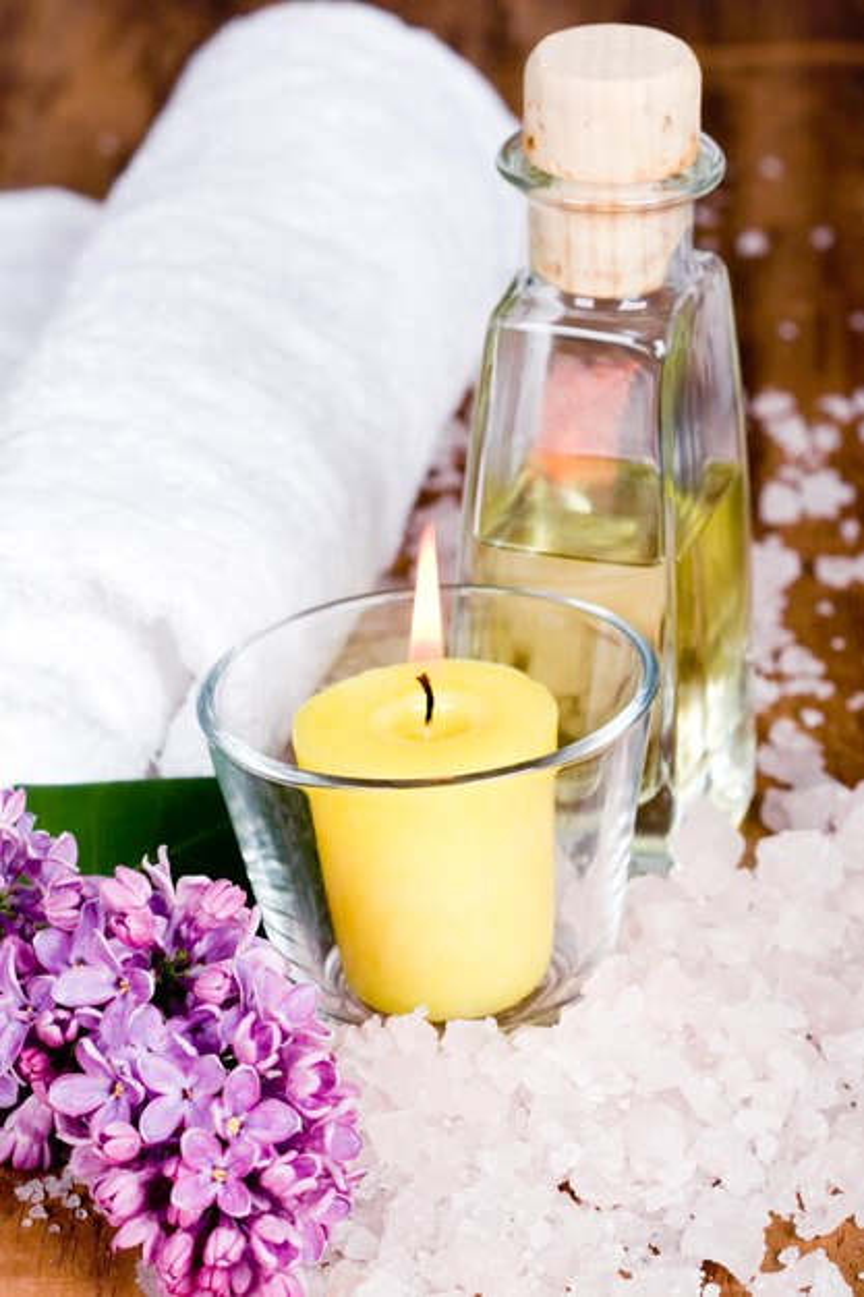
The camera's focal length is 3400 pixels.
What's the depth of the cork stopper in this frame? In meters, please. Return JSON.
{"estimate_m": 0.574}
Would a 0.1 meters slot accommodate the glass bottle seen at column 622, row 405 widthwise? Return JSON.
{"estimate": true}
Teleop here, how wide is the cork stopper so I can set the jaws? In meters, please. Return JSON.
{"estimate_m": 0.029}
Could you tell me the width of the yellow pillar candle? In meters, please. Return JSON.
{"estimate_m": 0.039}
